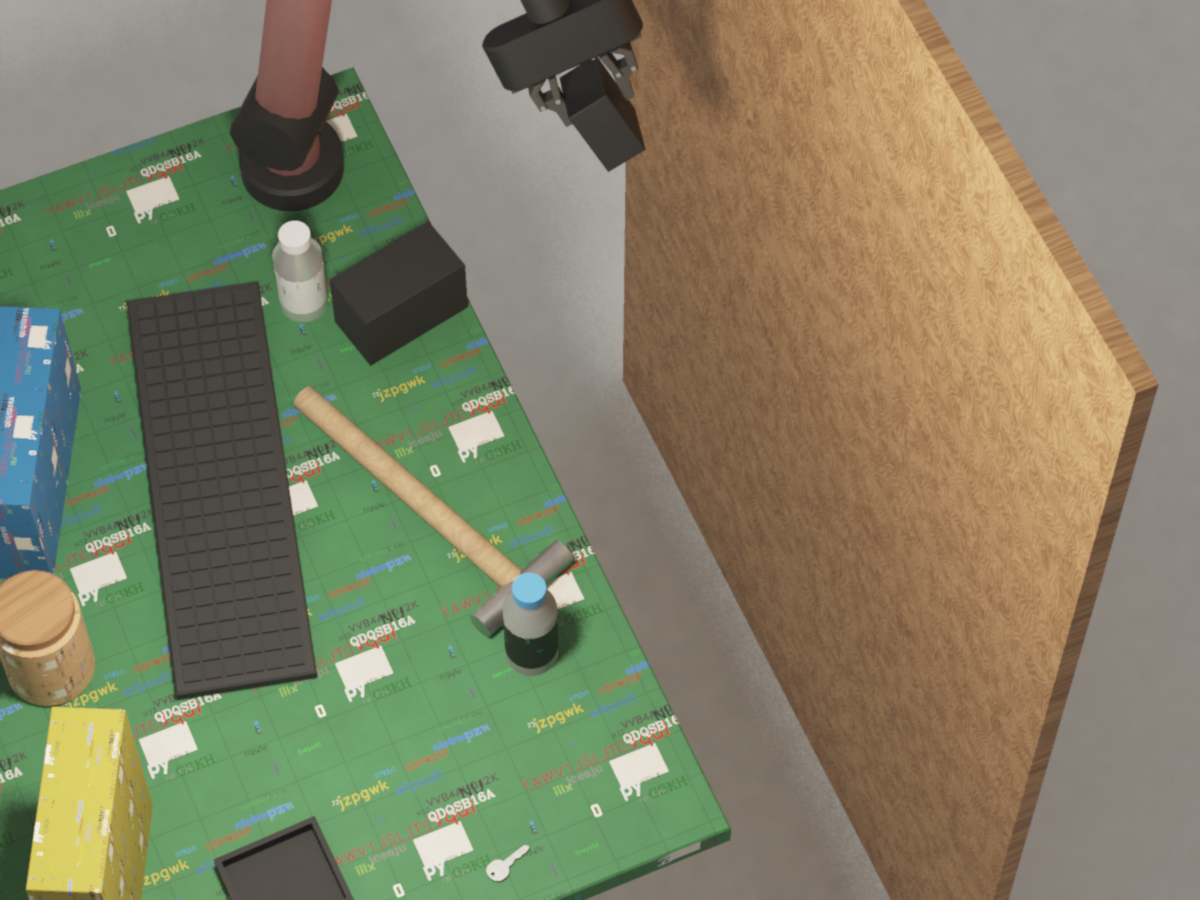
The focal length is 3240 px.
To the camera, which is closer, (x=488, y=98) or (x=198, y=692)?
(x=198, y=692)

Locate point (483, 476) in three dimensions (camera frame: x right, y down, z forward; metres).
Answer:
(-0.111, 0.025, 3.092)

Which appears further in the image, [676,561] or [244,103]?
[676,561]

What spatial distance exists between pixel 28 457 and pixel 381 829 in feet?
1.521

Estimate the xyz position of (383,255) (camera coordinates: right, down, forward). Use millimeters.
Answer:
(-209, -187, 3124)

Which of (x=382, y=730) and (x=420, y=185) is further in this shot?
(x=420, y=185)

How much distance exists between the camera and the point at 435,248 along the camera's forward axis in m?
3.128

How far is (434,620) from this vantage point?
9.892ft

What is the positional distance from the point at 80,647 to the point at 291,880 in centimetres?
28.4

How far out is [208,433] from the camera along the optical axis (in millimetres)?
3095

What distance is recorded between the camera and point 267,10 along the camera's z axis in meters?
3.006

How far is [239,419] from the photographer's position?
3.103 meters

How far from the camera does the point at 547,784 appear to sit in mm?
2932

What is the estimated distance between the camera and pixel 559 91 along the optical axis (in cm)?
294.9

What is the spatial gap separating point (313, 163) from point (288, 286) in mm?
164

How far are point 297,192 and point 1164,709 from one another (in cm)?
132.9

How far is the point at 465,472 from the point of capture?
121.80 inches
